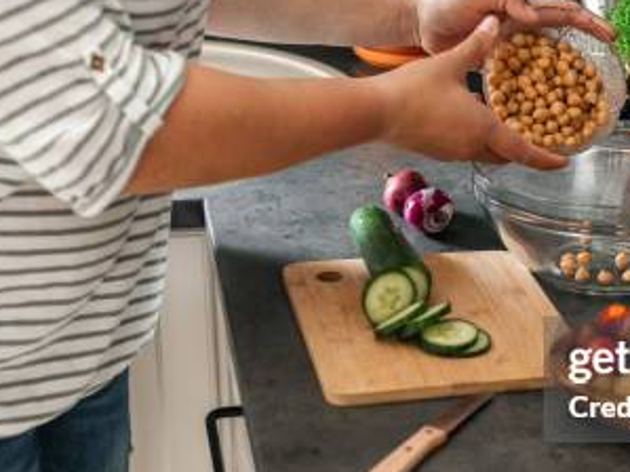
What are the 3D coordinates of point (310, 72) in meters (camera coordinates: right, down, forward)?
(-0.01, -0.22, 1.98)

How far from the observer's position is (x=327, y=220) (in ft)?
4.96

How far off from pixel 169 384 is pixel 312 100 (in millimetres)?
637

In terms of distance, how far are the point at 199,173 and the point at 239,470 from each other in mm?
630

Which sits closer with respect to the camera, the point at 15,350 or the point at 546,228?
the point at 15,350

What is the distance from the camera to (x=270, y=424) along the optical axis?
1.13m

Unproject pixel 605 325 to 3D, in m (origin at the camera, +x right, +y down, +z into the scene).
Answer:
(0.22, 0.07, 1.11)

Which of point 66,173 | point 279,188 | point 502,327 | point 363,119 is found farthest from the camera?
point 279,188

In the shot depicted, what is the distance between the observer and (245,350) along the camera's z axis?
125 cm

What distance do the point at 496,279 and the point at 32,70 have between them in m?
0.62

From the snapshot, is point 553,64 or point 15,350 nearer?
point 15,350

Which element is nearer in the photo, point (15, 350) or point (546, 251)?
point (15, 350)

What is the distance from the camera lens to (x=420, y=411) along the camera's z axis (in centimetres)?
114

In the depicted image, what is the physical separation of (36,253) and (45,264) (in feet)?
0.03

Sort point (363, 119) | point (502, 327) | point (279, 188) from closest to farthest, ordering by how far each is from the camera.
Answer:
1. point (363, 119)
2. point (502, 327)
3. point (279, 188)

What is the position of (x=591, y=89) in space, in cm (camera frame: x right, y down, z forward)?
(26, -14, 134)

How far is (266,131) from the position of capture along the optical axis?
0.95 metres

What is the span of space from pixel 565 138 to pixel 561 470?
37 cm

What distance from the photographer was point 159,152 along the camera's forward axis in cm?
91

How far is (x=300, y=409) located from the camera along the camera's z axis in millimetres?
1147

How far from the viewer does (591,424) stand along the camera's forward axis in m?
1.08

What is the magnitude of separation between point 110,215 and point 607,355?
1.25ft

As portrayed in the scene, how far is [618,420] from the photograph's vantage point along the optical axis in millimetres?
1066
